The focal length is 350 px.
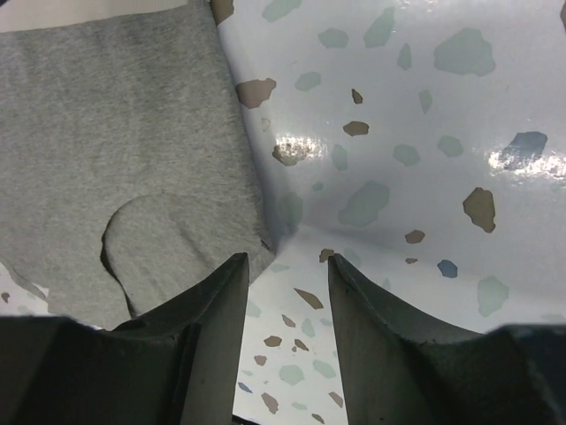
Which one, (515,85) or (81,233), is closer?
(515,85)

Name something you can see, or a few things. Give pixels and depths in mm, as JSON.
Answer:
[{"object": "cloth", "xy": [115, 151], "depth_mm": 197}]

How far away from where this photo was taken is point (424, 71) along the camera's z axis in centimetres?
12.4

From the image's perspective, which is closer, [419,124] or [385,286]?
[419,124]

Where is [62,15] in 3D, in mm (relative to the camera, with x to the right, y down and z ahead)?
(-113, -101, 171)

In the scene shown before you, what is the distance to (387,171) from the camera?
0.145 m

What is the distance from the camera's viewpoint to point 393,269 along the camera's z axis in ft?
0.537

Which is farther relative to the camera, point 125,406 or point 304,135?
point 304,135

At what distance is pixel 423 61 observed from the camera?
0.123 metres

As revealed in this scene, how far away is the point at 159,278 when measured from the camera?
23.2 centimetres

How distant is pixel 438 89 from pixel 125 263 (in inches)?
8.51

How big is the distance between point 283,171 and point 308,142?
0.019m

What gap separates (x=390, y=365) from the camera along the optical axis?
0.060 metres

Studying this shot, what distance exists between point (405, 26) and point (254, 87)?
64mm

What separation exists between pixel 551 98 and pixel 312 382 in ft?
0.634

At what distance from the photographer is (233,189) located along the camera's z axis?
6.99 inches

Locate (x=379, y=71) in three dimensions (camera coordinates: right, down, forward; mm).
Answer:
(34, -55, 130)

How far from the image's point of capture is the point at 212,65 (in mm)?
152
